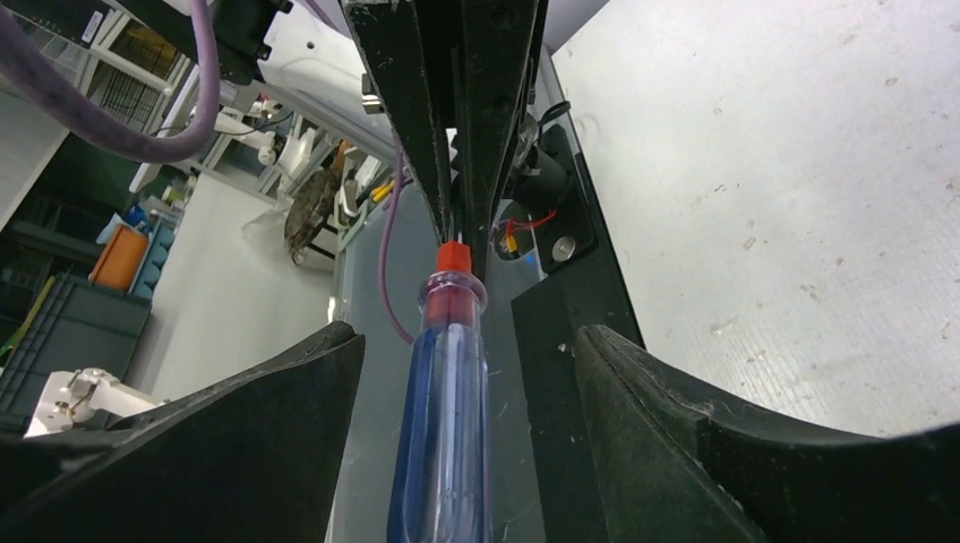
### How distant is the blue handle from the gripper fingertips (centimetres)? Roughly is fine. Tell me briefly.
approx 5 centimetres

